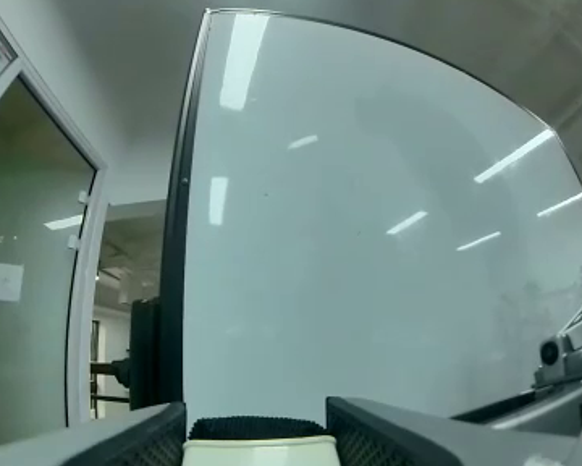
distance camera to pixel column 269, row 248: 207 mm
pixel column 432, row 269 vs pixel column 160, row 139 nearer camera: pixel column 432, row 269
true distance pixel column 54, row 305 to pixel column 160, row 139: 1392 mm
